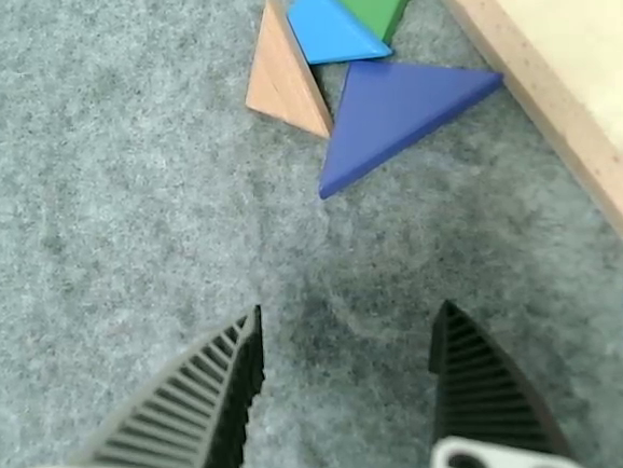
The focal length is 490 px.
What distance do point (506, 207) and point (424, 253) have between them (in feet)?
0.080

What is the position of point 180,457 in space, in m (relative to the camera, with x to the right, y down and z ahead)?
(-0.022, 0.037, 0.080)

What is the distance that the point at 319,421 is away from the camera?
0.424 ft

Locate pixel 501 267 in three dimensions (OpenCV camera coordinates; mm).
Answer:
(49, 9, 127)

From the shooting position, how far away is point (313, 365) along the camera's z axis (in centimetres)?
13.2

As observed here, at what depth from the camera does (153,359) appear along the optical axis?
0.471ft

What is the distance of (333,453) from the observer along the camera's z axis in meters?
0.127

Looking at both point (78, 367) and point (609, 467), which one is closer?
point (609, 467)

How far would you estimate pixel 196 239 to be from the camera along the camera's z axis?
0.487ft

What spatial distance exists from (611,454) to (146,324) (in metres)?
0.125

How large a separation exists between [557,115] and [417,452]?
9.2 centimetres

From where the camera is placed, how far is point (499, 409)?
8.4 cm

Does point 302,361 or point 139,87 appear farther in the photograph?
point 139,87

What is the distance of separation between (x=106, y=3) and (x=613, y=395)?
203 mm

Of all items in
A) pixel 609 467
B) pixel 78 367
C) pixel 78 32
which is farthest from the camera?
pixel 78 32

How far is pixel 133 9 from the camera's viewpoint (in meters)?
0.178

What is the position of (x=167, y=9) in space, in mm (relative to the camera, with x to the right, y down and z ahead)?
(-51, -80, 174)

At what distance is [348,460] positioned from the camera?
126 mm

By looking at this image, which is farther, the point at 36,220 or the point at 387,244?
the point at 36,220

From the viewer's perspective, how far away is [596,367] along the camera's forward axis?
11.8cm

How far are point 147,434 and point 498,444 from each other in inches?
2.31

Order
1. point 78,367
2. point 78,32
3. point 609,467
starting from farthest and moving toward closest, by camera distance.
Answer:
point 78,32
point 78,367
point 609,467

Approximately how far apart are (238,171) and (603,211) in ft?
0.327
